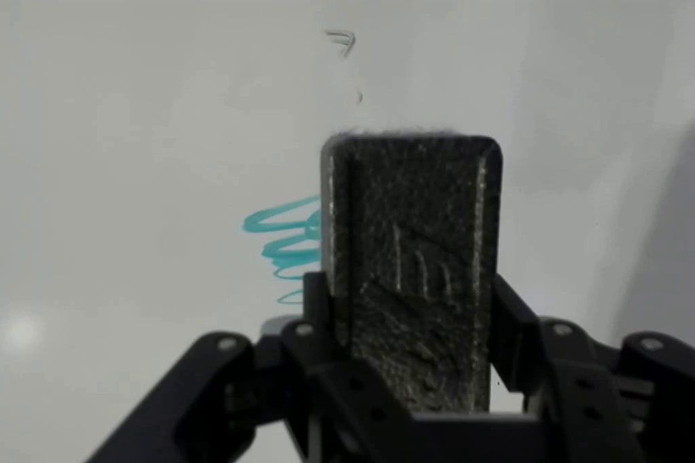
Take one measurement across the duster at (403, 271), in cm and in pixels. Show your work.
Real size ≈ 4.9 cm
Edges: (322, 269), (496, 274)
Size in the image = √((496 − 322)² + (274 − 269)²) = 174 px
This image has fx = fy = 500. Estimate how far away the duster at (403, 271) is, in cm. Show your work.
Distance from the camera = focal length × real size / size in the image = 500 × 4.9 / 174 = 14.1 cm
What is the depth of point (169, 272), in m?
0.284
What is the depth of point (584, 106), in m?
0.275
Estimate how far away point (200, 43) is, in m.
0.275
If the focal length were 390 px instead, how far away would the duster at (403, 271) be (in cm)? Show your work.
Distance from the camera = focal length × real size / size in the image = 390 × 4.9 / 174 = 11.0 cm
